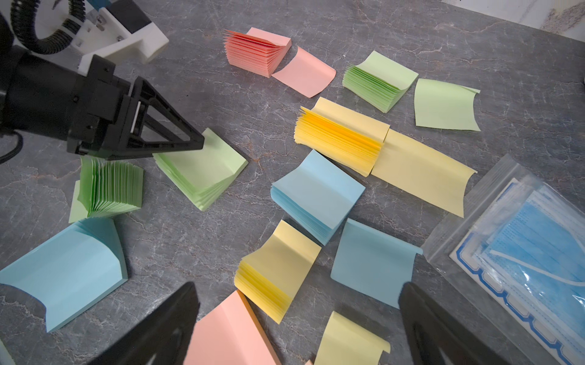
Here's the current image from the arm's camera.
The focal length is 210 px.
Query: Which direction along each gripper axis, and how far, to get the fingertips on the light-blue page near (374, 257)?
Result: You'd move 7.9 cm to the right, 7.8 cm down and 9.6 cm forward.
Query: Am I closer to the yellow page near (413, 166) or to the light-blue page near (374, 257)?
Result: The light-blue page is closer.
